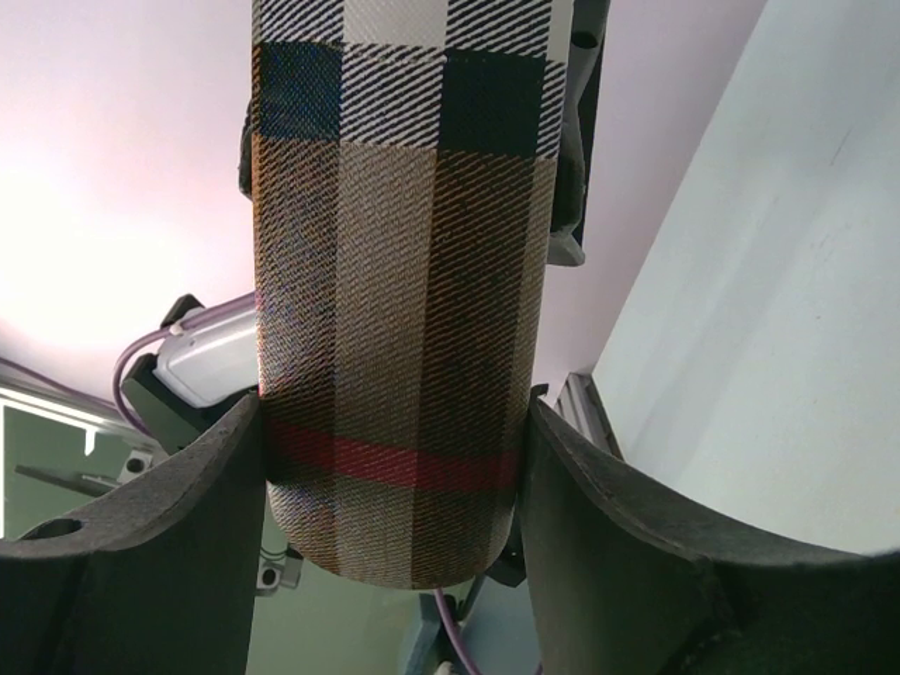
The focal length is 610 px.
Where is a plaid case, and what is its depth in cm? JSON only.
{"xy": [408, 87], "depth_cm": 9.8}
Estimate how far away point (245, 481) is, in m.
0.103
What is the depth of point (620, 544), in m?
0.072
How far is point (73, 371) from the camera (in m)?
0.899
